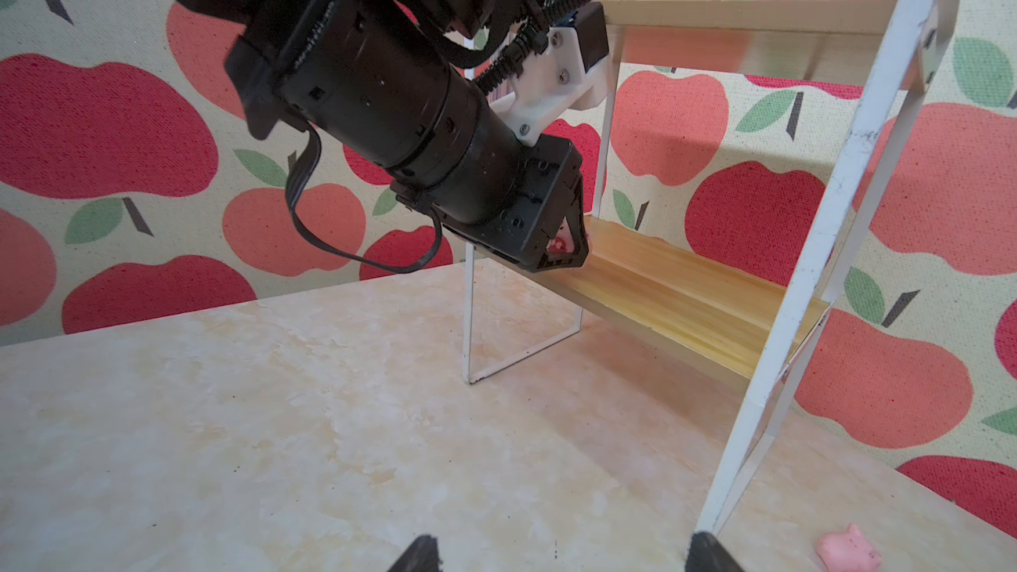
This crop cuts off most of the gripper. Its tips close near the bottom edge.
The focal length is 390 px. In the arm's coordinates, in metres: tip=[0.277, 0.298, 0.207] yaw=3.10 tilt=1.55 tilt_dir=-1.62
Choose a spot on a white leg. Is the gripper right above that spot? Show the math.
White leg: at (784, 337)
Spot straight below the gripper: below the image
Error right in the image ≈ 0.124 m
Error up in the image ≈ 0.122 m
Image right, in the arm's axes = (cos(yaw), sin(yaw)) = (cos(3.10), sin(3.10)) = (-0.999, 0.042)
Image up, in the arm's axes = (-sin(yaw), cos(yaw)) = (-0.042, -0.999)
Move = error right × image right + error up × image up = 0.124 × (-0.999, 0.042) + 0.122 × (-0.042, -0.999) = (-0.129, -0.117) m
New position = tip + move = (0.277, 0.298) + (-0.129, -0.117) = (0.148, 0.181) m
Distance to move = √((-0.129)² + (-0.117)²) = 0.174 m
Lined up (within 0.02 m)? 0.174 ≥ 0.02, so no
